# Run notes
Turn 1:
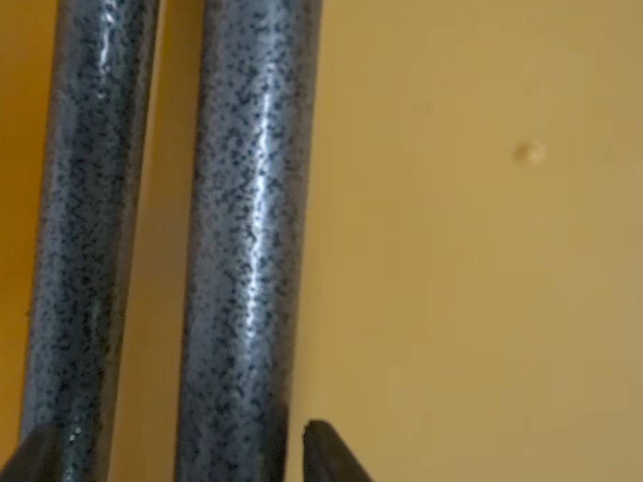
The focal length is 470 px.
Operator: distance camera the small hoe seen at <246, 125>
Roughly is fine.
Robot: 3 in
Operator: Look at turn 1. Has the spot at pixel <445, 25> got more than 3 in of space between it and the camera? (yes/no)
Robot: yes
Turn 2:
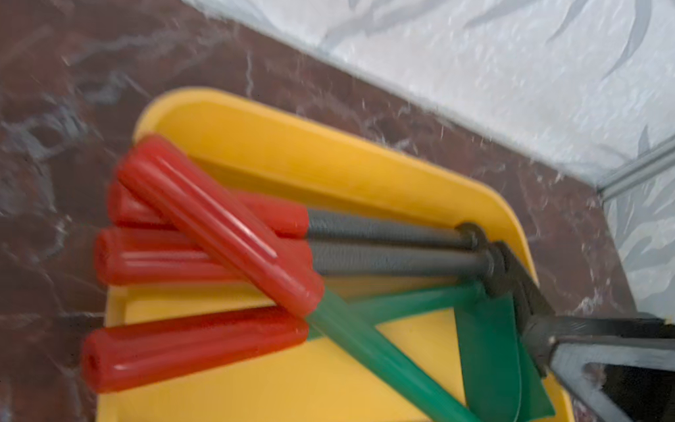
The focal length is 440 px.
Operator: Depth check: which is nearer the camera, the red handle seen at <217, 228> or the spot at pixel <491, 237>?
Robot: the red handle seen at <217, 228>
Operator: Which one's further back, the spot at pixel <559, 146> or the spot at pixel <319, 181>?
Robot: the spot at pixel <559, 146>
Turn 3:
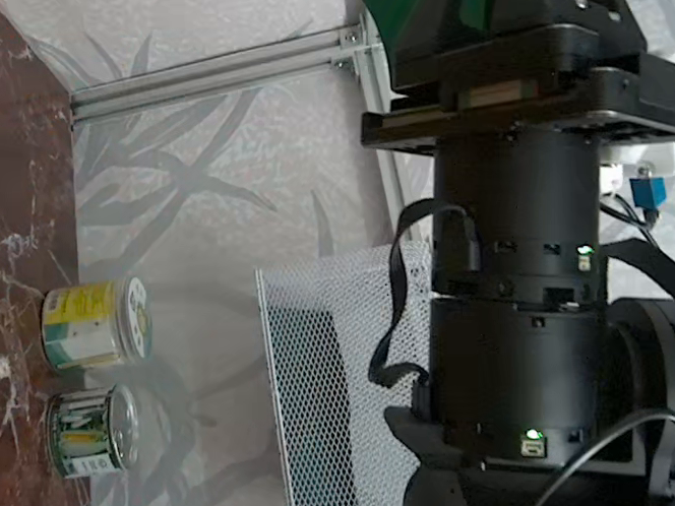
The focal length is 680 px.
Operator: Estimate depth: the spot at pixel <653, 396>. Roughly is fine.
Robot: 10 in
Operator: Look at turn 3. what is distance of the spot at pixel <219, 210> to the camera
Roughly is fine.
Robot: 33 in
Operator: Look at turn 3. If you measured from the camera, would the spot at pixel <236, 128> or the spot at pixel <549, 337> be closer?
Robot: the spot at pixel <549, 337>
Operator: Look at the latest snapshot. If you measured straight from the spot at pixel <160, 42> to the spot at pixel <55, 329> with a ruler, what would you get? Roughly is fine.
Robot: 14 in
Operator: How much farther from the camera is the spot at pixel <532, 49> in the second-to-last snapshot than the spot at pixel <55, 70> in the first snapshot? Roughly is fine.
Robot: 19 in
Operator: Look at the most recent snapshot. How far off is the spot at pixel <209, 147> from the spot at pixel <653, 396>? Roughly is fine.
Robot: 27 in
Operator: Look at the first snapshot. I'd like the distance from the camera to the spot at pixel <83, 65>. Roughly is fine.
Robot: 3 in
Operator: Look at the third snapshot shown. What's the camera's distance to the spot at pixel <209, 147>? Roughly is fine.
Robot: 34 in
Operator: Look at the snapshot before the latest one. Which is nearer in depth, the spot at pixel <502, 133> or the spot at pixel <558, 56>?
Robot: the spot at pixel <558, 56>
